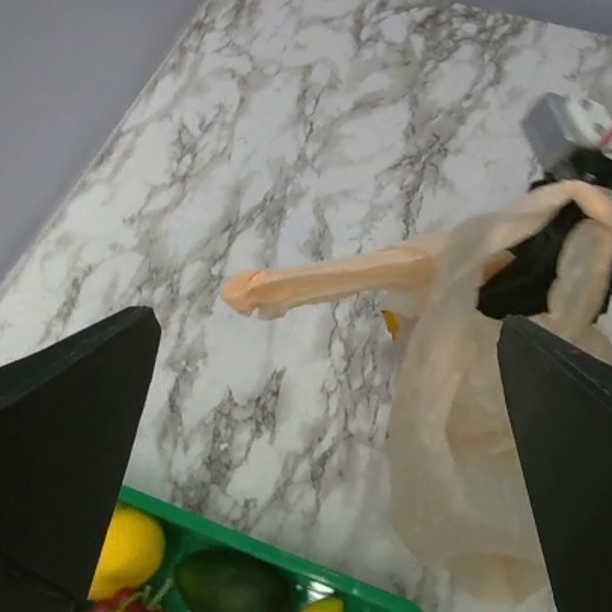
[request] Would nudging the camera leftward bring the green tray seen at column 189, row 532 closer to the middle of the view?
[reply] yes
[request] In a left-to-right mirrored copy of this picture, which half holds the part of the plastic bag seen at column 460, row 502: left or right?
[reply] left
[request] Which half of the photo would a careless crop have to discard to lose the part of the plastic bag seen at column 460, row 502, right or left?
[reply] right
